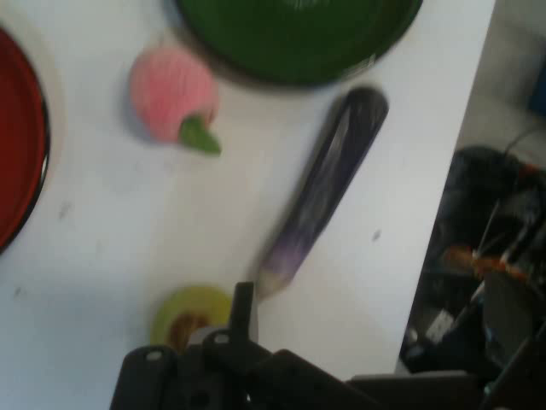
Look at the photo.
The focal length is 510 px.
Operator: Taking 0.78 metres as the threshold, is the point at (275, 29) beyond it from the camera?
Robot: Nope
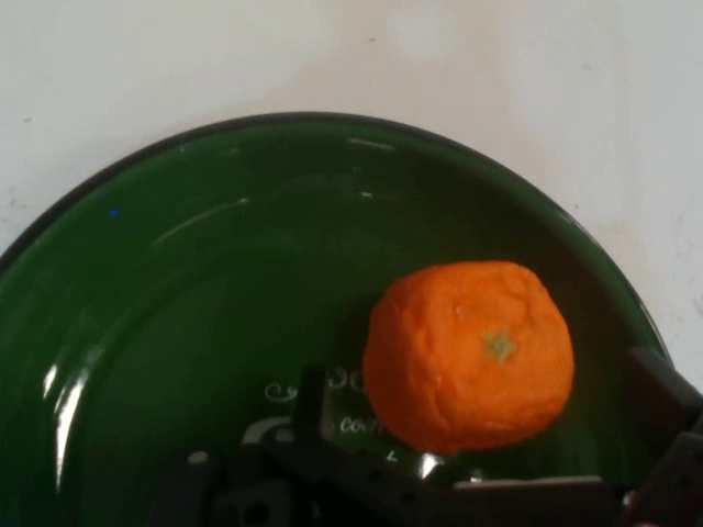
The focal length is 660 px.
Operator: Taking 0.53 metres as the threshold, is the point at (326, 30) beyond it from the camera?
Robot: Nope
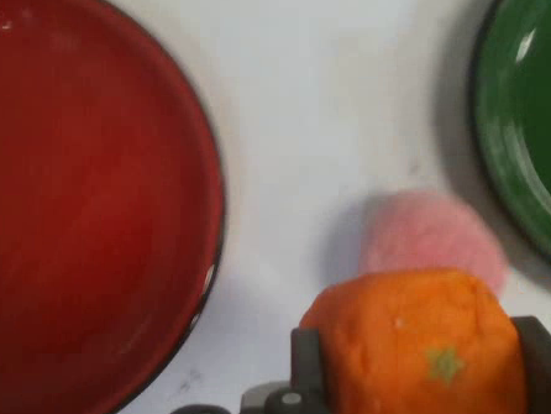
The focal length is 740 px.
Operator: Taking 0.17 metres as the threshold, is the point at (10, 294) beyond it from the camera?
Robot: Yep
